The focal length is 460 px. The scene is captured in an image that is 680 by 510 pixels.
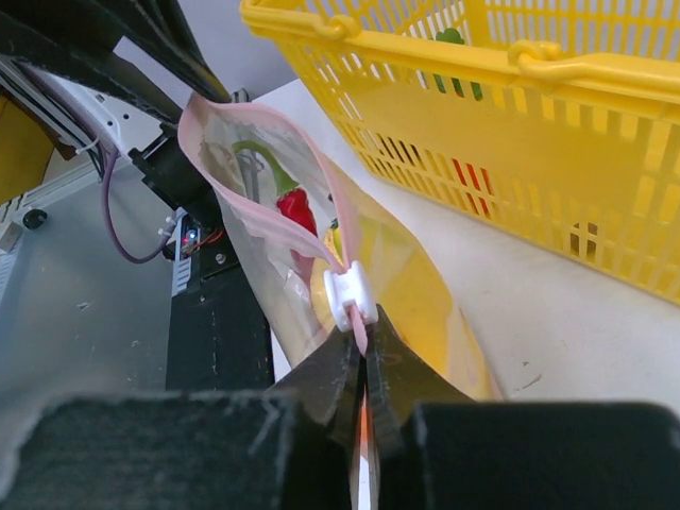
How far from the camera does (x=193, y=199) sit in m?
0.612

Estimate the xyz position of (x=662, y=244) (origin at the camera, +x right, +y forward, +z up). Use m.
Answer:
(0.216, 0.293, 0.007)

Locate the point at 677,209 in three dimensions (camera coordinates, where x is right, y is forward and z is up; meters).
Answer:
(0.198, 0.255, 0.027)

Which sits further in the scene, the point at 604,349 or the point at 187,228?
the point at 187,228

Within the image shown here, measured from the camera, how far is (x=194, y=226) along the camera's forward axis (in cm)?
65.5

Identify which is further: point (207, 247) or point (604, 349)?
point (207, 247)

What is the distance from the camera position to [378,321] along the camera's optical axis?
12.4cm

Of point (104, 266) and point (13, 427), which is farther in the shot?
point (104, 266)

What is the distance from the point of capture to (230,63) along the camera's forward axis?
2.655 ft

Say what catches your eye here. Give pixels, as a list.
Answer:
- white slider (352, 292)
- zipper (236, 112)

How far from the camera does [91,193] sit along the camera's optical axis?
0.851 metres

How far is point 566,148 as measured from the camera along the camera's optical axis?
0.275 metres

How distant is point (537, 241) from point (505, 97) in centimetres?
18.2

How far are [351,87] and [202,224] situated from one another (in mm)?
317

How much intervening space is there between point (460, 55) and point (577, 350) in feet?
0.824

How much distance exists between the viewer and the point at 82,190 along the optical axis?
2.861 ft

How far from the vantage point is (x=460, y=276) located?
1.456 ft

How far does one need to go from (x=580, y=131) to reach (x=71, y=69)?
266mm
